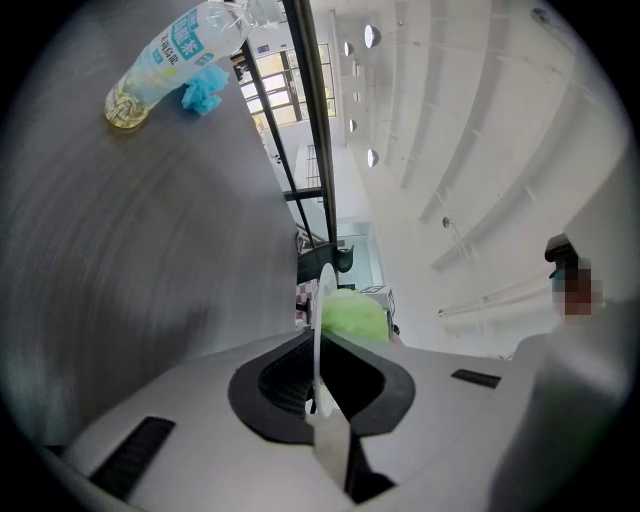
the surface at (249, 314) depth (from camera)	0.37 meters
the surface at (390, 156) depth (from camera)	3.81 meters
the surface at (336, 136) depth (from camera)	4.80 meters
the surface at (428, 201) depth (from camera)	2.92 meters
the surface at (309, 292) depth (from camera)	1.44 meters
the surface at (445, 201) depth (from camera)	2.55 meters
